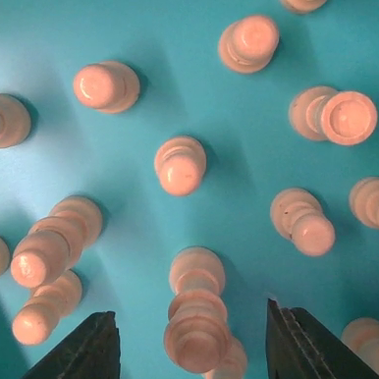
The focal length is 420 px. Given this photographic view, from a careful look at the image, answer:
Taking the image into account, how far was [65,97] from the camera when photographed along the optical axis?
12.8 centimetres

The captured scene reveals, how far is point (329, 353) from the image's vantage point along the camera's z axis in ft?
0.230

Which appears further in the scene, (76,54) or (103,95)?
(76,54)

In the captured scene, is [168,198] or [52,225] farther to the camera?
[168,198]

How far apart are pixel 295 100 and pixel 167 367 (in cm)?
9.9

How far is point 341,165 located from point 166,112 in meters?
0.057

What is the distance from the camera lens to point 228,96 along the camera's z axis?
127 mm

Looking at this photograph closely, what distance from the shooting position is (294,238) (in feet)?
0.367

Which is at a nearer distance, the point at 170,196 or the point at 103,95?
the point at 103,95

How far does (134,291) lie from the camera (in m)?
0.141

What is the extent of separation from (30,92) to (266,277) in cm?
9.5

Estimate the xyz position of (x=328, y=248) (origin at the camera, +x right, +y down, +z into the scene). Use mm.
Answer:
(36, 15, 110)

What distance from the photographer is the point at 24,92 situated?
0.420 feet

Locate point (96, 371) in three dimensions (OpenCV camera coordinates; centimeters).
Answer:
(-1.7, 3.3, 7.7)

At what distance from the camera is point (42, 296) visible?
0.407 ft

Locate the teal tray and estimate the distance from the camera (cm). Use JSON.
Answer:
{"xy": [364, 43], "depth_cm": 12.4}

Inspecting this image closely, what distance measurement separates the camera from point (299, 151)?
13.1cm

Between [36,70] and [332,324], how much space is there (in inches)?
4.97
